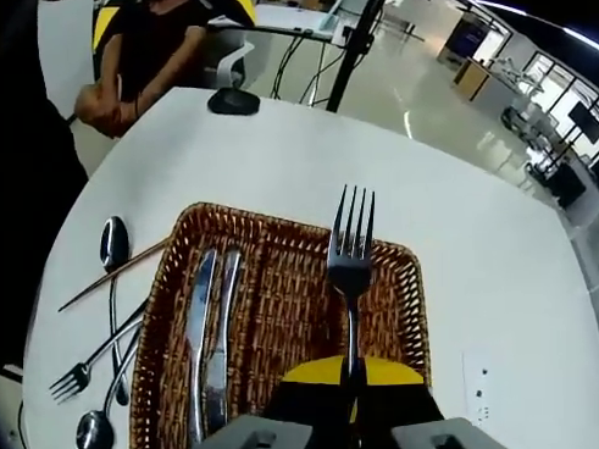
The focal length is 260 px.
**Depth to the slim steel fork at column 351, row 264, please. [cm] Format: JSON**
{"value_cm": 13.6}

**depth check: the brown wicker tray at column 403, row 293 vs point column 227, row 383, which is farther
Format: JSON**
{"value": "brown wicker tray at column 403, row 293"}

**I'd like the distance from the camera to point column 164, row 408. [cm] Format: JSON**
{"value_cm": 16.7}

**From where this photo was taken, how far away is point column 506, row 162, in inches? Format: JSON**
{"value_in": 103.1}

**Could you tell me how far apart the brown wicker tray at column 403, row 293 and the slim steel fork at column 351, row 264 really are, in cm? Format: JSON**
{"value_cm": 16.6}

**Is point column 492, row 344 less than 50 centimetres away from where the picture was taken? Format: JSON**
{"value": true}

